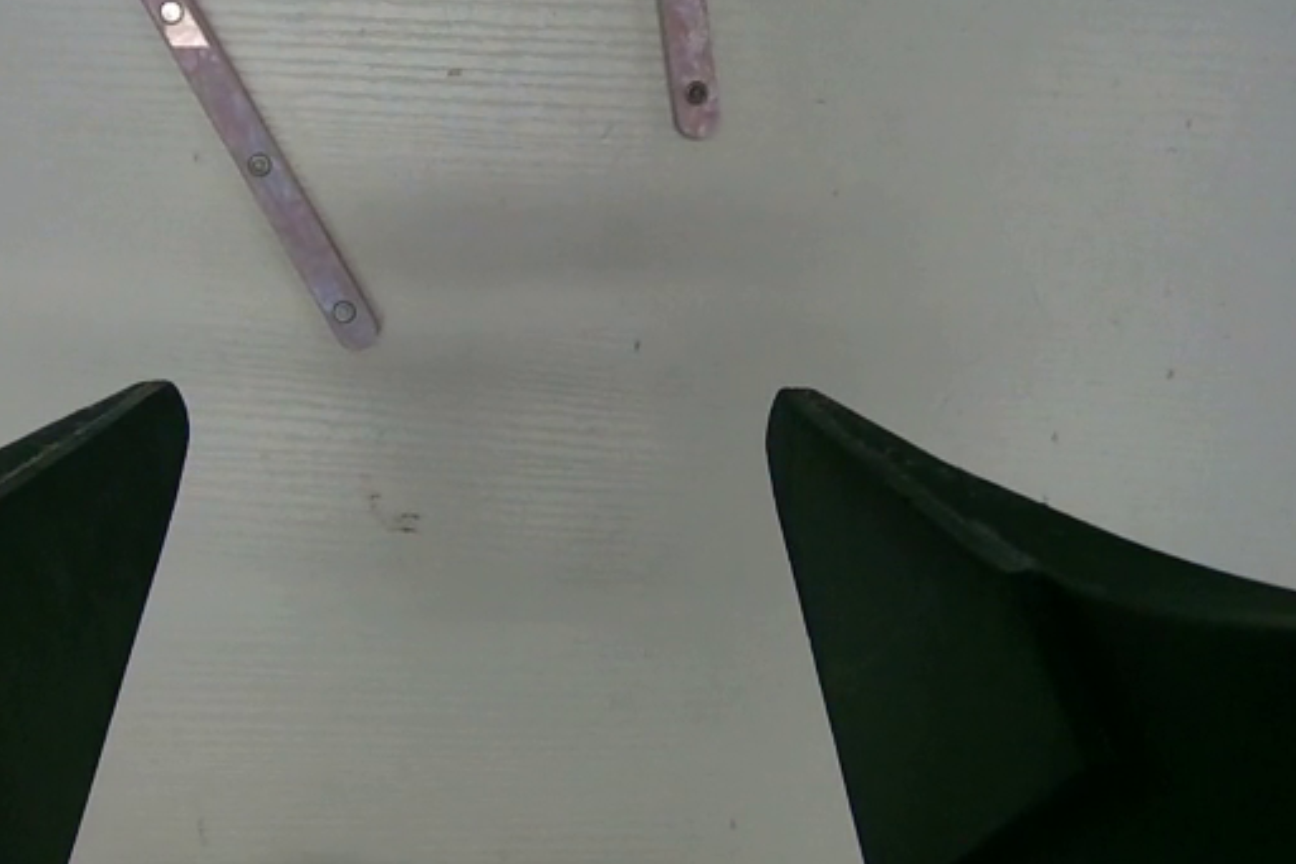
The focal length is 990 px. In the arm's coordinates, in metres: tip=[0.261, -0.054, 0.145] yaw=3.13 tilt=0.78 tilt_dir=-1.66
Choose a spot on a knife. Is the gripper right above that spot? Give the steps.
Knife: pixel (195, 49)
Spot straight below the gripper: (459, 307)
Offset right in the image: about -0.071 m
Offset up in the image: about 0.070 m
Image right, in the arm's axes = (cos(yaw), sin(yaw)) = (cos(3.13), sin(3.13)) = (-1.000, 0.012)
Image up, in the arm's axes = (-sin(yaw), cos(yaw)) = (-0.012, -1.000)
Move = offset right * image right + offset up * image up = -0.071 * (-1.000, 0.012) + 0.070 * (-0.012, -1.000) = (0.070, -0.071) m
New position = tip + move = (0.261, -0.054) + (0.070, -0.071) = (0.331, -0.125) m
Length of the move = sqrt(0.070^2 + (-0.071)^2) = 0.100 m
Lined up (within 0.02 m)? 0.100 >= 0.02, so no
